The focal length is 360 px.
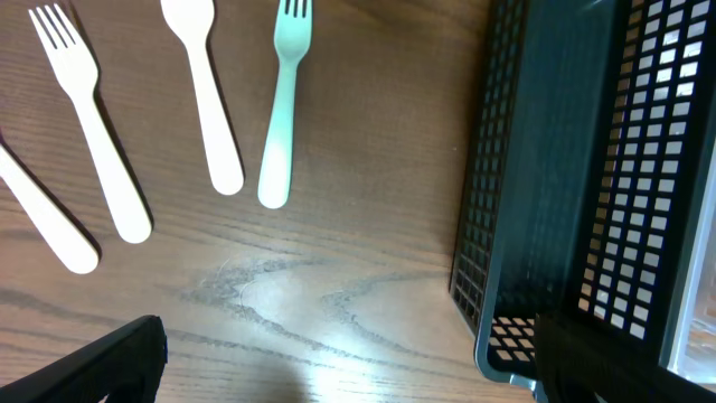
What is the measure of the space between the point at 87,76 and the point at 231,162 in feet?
0.360

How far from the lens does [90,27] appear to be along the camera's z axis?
244 mm

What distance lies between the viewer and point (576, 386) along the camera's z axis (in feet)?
0.264

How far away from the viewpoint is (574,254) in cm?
30.1

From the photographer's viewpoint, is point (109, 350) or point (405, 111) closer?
point (109, 350)

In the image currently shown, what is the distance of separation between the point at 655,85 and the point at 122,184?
1.231ft

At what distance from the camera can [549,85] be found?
286 millimetres

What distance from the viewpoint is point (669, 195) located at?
229 mm

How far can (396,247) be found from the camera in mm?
287

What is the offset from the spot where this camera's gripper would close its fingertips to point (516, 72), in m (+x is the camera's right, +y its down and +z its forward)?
(0.089, -0.108, 0.111)

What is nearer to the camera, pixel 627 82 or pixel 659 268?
pixel 659 268

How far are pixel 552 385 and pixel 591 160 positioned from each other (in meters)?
0.261

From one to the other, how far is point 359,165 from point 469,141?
0.088 metres

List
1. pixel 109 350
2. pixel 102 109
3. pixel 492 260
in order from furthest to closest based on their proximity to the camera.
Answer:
1. pixel 102 109
2. pixel 492 260
3. pixel 109 350

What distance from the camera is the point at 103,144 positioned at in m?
0.250

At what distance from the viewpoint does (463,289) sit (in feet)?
0.862

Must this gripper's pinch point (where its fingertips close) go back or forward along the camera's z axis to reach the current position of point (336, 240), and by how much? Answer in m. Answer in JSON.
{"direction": "forward", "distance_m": 0.186}

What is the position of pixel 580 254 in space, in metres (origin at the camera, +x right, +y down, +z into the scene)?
(0.179, 0.043, 0.296)

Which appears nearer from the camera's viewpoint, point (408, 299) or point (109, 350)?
point (109, 350)

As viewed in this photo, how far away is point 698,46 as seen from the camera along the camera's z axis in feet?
0.727

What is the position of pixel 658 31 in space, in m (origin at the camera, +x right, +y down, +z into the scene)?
(0.204, -0.117, 0.247)

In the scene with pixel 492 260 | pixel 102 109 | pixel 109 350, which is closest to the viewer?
pixel 109 350

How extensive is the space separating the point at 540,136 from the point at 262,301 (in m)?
0.255

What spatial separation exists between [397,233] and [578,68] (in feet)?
0.639

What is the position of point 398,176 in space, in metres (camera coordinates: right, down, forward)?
(0.029, -0.020, 0.281)

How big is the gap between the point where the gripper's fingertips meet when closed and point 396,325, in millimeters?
212

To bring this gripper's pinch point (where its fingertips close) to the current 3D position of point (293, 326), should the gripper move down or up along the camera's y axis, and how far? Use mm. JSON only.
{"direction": "down", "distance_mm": 64}
